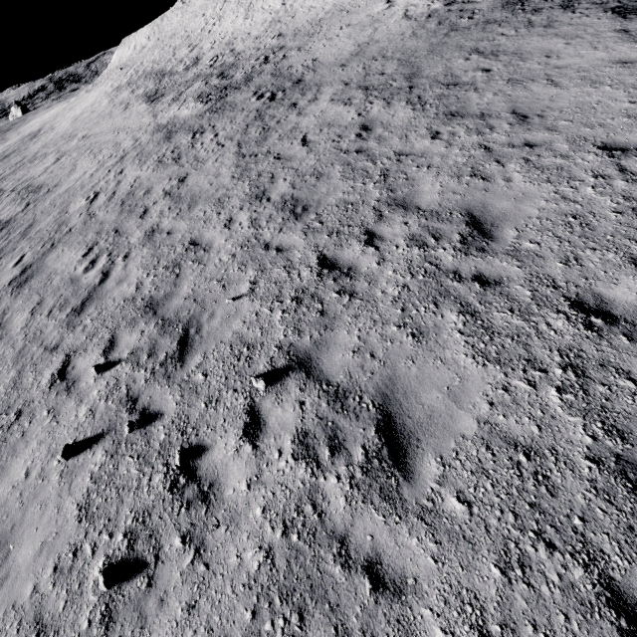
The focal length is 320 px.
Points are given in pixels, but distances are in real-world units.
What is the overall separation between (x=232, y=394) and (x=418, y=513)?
3013mm

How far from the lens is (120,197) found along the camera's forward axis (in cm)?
1233

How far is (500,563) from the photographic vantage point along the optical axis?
2.91 m

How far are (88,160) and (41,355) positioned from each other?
53.6ft

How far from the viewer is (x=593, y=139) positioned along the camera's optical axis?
6332mm

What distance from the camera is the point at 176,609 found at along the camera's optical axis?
3404mm

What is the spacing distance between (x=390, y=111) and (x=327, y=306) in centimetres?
787

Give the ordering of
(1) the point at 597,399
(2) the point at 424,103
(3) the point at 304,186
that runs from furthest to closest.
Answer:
(2) the point at 424,103 → (3) the point at 304,186 → (1) the point at 597,399

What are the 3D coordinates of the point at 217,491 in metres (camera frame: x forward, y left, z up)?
(4.09, 1.30, -2.22)

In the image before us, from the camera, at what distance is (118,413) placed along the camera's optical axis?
5.41 meters

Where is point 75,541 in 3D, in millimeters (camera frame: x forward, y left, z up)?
(4199, 3208, -2946)

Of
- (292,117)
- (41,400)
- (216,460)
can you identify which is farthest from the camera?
(292,117)

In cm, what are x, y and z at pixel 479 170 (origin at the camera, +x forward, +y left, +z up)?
(675, -341, 313)

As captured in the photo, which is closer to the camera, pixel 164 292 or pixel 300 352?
pixel 300 352

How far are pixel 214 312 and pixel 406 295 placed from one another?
3.70 metres

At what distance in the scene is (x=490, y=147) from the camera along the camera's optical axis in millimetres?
7172

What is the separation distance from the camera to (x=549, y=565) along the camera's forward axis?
2.82 meters

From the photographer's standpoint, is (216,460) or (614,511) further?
(216,460)

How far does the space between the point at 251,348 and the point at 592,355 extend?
4.72m

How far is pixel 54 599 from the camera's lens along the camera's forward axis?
3820mm

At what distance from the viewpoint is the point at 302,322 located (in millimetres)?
5477

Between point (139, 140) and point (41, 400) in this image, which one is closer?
point (41, 400)

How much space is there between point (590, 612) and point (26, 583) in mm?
6164
